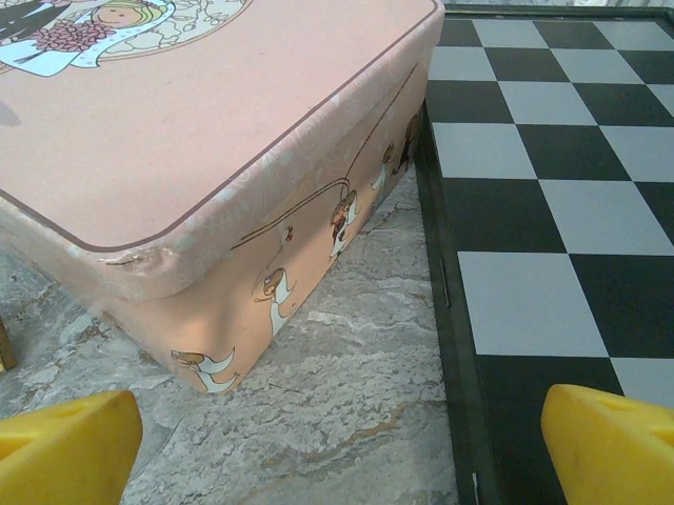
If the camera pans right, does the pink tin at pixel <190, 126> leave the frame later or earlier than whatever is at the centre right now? earlier
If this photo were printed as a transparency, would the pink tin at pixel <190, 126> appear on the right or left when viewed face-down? right
